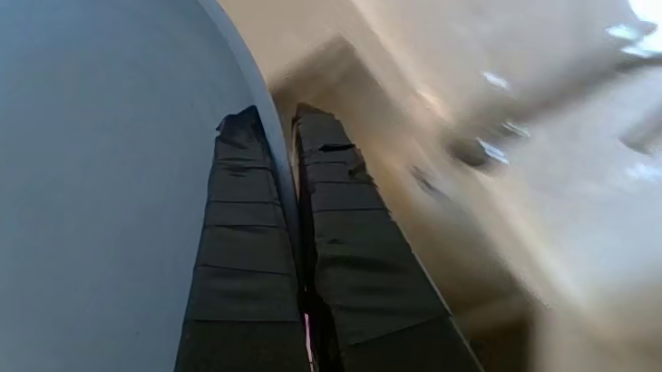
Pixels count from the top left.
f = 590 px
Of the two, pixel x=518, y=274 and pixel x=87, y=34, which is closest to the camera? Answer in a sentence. It looks like pixel x=87, y=34 is nearer.
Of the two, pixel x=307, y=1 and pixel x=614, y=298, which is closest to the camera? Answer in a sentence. It looks like pixel x=307, y=1 is nearer.
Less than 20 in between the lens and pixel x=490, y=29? No
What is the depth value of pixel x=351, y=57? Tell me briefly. Estimated at 33.6 in.
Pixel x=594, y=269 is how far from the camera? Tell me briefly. Looks like 38.2 in.
